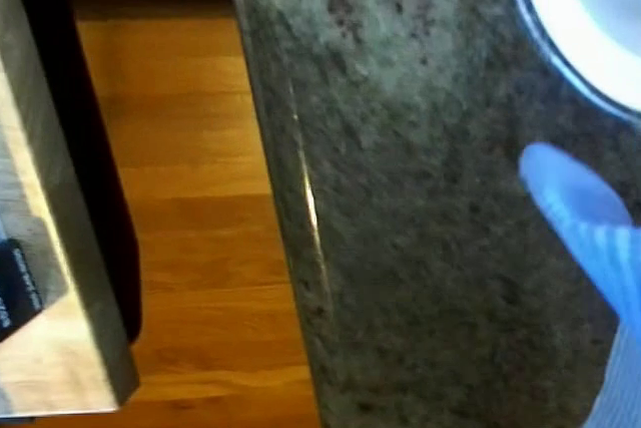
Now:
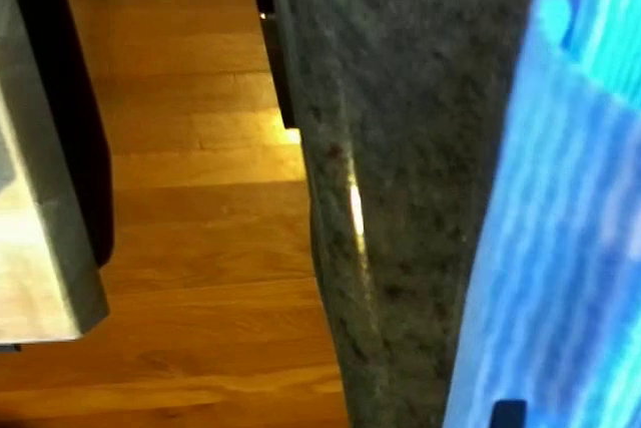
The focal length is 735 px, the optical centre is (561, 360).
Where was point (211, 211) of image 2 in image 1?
[220, 219]
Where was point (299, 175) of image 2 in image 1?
hidden
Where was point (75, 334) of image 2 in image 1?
[114, 406]
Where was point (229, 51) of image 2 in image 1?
[237, 71]
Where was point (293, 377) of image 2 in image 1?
[298, 373]
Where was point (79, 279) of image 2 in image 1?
[117, 363]
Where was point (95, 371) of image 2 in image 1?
hidden
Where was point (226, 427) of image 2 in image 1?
[235, 418]
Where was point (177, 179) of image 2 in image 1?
[188, 189]
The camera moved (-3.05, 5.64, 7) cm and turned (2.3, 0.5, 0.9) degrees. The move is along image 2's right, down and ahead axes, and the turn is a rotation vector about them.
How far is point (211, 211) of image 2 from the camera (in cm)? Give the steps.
Same point in image 1: (220, 219)
Lens distortion: small
With the camera's turn undone = (220, 219) rotated by (-2.3, -0.5, -0.9) degrees = (213, 254)
Disparity in y = 254 - 211 = 43 px
Pixels from centre = 254 - 360 = -106 px
Depth = (focal length * move down - pixels from centre * move ahead) / disparity = (735 * 5.64 - (-106) * 7) / 43 = (4145.4 - (-742)) / 43 = 4887.4 / 43 = 113.7 cm
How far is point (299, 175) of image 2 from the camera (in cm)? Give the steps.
Same point in image 1: hidden, so can't triangulate
Estimated depth ~ 110.4 cm
